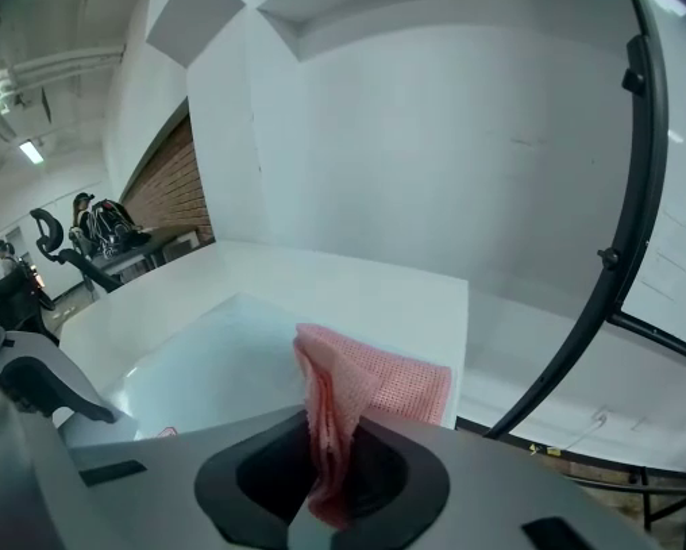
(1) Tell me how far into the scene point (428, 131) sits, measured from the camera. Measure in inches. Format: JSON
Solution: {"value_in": 16.8}
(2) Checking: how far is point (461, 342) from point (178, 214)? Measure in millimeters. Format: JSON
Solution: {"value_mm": 1941}
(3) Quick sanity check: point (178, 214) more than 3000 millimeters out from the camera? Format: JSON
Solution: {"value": false}
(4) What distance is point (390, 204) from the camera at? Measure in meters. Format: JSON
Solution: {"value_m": 0.550}
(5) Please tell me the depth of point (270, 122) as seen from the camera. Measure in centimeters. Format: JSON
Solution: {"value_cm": 47.9}
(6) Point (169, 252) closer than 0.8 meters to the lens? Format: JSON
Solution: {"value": false}
